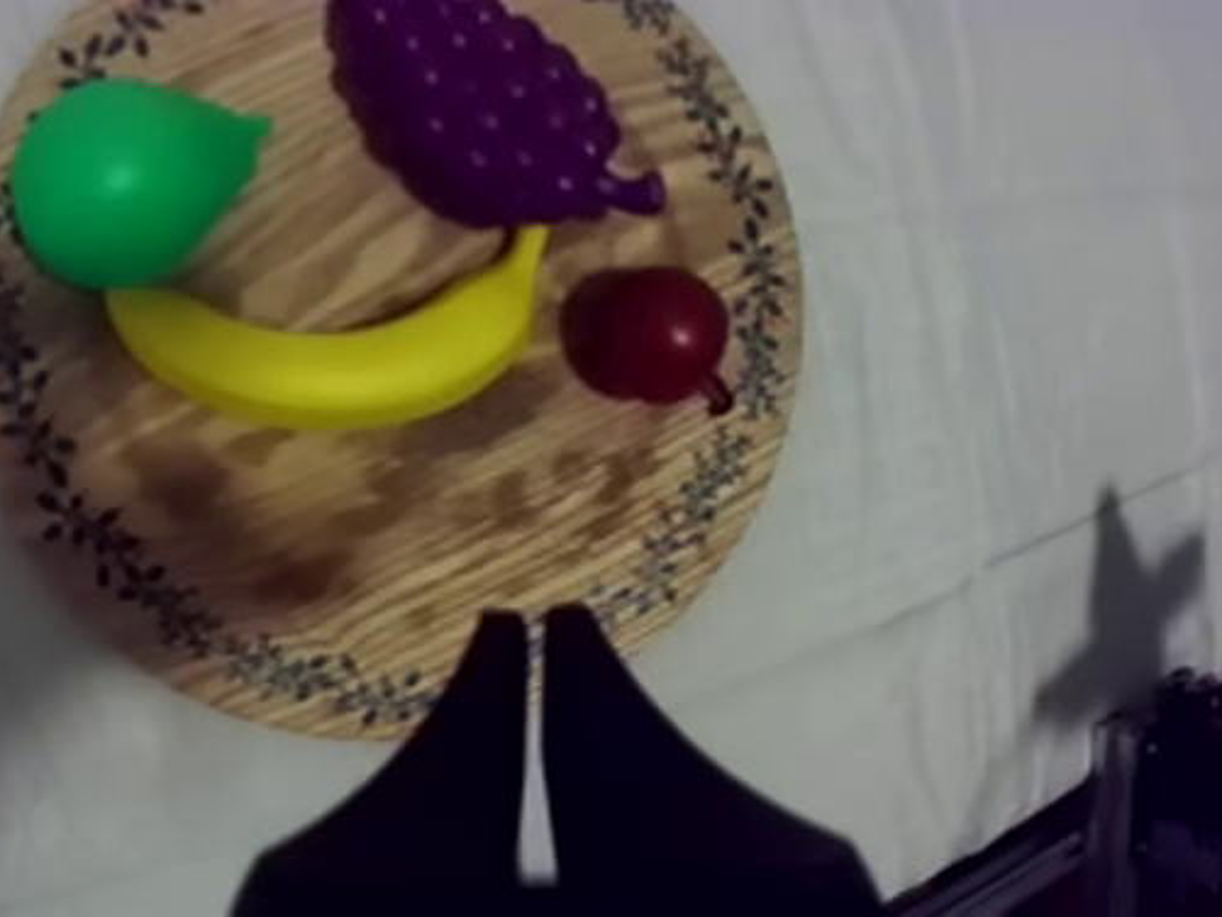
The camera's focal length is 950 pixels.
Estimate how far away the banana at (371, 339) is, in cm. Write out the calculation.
Actual size ≈ 13.1 cm
Opposite edges: (152, 373), (531, 315)
Size in the image = √((531 - 152)² + (373 - 315)²) = 383 px
Depth = focal length × actual size / size in the image = 950 × 13.1 / 383 = 32.5 cm
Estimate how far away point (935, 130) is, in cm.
41.6
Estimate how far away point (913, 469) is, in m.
0.417
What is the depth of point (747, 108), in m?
0.368
